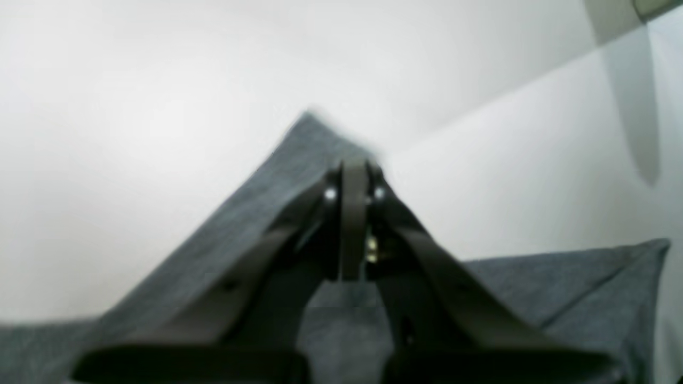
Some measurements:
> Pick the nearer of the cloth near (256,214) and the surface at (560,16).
The cloth near (256,214).
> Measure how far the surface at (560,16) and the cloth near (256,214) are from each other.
About 0.306 m.
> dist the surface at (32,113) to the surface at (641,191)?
About 0.422 m.
